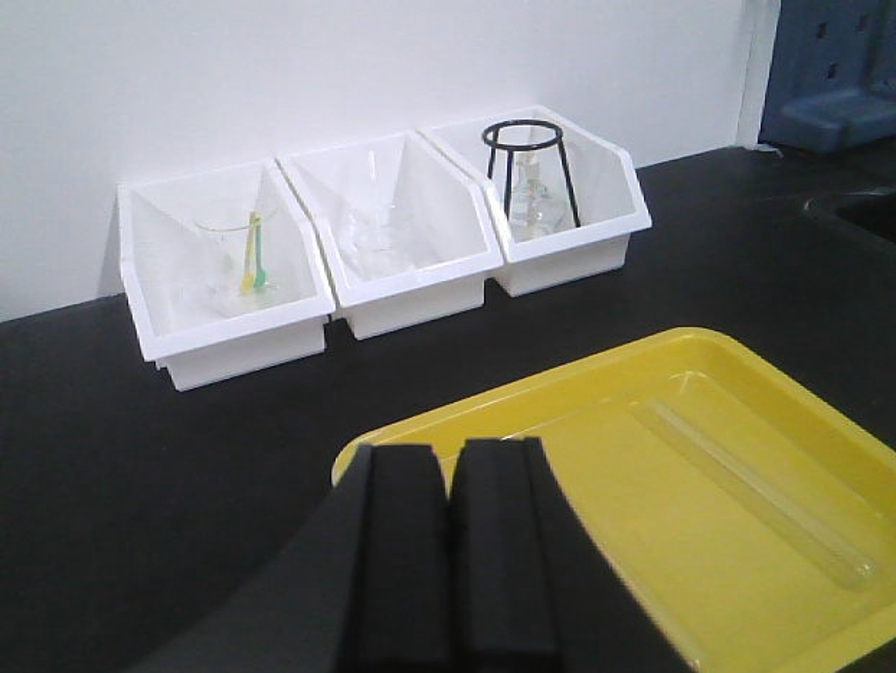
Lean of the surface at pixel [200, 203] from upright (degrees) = 12
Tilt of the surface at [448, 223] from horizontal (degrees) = 83
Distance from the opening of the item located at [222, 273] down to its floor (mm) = 97
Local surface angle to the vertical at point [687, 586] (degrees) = 88
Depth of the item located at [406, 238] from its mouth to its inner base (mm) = 105
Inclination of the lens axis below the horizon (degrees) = 35
